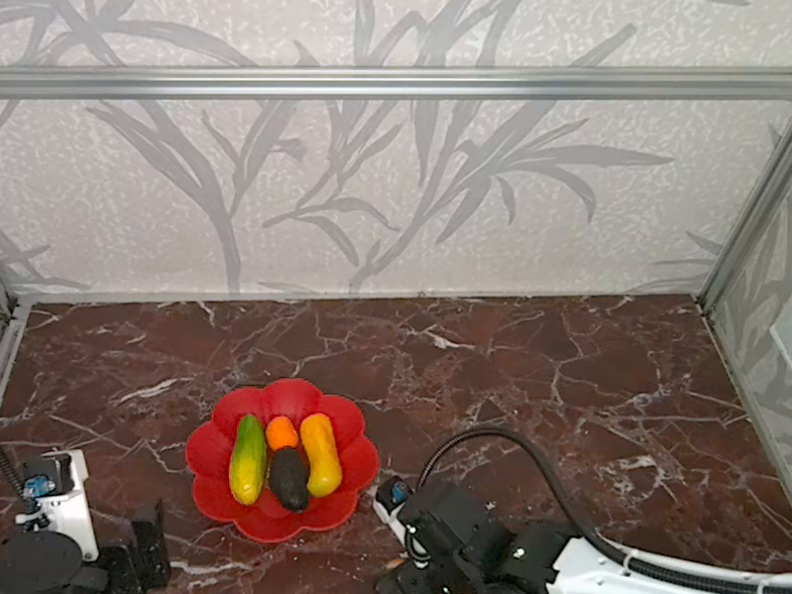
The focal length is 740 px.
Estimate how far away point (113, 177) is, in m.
1.10
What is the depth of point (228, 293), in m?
1.28
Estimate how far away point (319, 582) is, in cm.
93.0
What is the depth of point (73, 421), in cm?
108.2
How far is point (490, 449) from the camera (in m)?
1.06
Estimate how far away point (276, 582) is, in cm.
93.2
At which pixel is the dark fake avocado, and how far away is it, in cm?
(290, 471), 97.8 cm
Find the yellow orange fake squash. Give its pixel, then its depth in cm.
(326, 475), 98.0 cm
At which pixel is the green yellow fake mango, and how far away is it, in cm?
(247, 454), 100.5 cm
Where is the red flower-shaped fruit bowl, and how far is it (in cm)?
(208, 454), 101.4 cm
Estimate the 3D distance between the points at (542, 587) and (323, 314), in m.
0.70
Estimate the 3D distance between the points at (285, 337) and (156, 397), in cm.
22.5
